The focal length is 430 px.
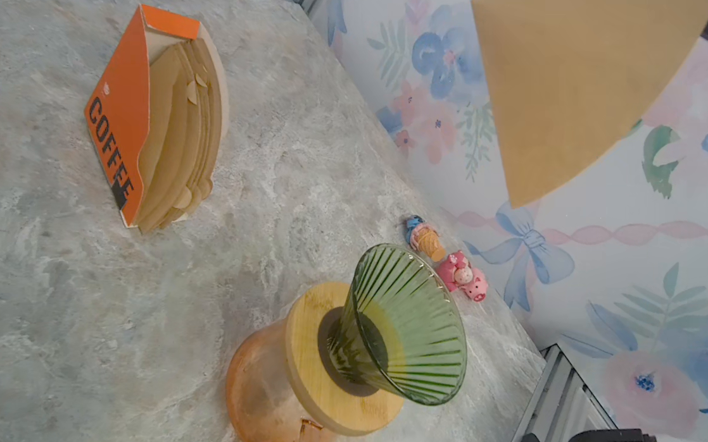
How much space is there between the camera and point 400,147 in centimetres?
78.7

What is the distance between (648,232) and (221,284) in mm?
561

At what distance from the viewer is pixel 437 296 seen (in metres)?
0.289

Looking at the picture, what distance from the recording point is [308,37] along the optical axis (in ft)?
2.406

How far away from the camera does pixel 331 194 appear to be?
538 millimetres

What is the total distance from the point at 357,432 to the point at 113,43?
43.3cm

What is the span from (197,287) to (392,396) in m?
0.184

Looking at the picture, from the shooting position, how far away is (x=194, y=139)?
362 mm

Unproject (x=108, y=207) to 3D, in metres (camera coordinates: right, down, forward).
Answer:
(-0.198, -0.009, 0.356)

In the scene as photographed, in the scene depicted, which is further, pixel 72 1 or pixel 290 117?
pixel 290 117

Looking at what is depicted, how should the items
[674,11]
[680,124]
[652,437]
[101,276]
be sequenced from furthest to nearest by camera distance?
[680,124] > [652,437] > [101,276] > [674,11]

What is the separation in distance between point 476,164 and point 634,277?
11.11 inches

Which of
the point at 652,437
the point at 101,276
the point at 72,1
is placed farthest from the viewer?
the point at 72,1

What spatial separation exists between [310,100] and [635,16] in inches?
19.63

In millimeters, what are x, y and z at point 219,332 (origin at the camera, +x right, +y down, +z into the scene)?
(-109, 86, 353)

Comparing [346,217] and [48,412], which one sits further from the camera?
[346,217]

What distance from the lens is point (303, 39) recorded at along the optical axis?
717mm

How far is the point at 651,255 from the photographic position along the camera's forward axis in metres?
0.575

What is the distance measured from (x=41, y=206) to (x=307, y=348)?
22.5 cm

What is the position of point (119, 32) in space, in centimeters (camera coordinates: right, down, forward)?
(-24.8, -18.7, 46.9)

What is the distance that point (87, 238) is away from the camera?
1.091 feet

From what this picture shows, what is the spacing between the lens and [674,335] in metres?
0.578

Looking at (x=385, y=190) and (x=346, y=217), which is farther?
(x=385, y=190)
